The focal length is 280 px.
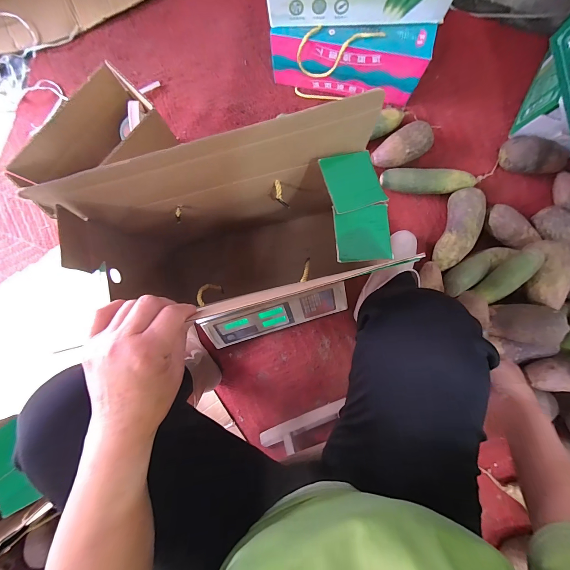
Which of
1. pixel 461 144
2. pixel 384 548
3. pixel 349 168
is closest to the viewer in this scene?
pixel 384 548

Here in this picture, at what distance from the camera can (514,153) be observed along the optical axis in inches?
25.02

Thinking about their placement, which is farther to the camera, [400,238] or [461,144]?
[461,144]

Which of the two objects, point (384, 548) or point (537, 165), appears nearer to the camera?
point (384, 548)

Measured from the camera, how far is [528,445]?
0.373 m

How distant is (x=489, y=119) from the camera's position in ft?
2.281

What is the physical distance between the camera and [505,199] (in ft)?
2.228

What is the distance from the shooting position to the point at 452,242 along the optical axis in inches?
24.32

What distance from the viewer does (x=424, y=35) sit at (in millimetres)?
555

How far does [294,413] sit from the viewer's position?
0.699m

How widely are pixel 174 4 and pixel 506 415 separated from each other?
1.170 m

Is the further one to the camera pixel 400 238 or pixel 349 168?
pixel 400 238

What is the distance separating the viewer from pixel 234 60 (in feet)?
2.363

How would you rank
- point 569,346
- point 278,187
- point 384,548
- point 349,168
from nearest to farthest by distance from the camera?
point 384,548 < point 349,168 < point 278,187 < point 569,346

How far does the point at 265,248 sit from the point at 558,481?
556 mm

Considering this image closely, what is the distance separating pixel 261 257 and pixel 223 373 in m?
0.319

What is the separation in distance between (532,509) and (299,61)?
85.8 centimetres

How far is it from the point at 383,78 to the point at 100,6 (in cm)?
77.6

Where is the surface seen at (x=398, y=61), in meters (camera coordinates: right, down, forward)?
(0.239, -0.470, 0.581)

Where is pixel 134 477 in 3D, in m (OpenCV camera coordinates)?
(-0.121, 0.154, 0.221)

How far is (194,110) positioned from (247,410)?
79.1 centimetres

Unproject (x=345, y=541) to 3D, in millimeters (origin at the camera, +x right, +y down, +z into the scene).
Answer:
(48, 204, 219)

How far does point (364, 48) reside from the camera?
0.572m
